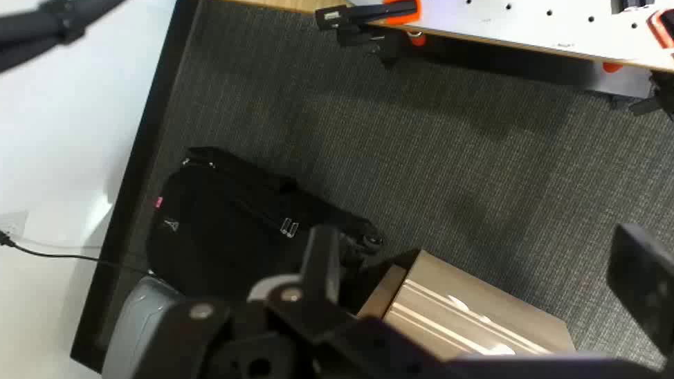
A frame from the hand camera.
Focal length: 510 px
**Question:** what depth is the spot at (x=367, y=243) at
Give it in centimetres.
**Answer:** The camera is 116.9 centimetres from the spot at (x=367, y=243).

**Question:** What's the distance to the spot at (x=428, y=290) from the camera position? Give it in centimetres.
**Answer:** I'd estimate 90.5 centimetres.

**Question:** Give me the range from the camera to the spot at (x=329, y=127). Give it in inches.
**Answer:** I'd say 54.0 inches.

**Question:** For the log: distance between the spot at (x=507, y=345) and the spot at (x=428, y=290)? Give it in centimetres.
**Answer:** I get 17.4 centimetres.

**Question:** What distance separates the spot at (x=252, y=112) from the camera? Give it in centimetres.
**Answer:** Approximately 143.5 centimetres.

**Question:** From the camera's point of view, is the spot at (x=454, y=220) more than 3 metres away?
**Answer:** No

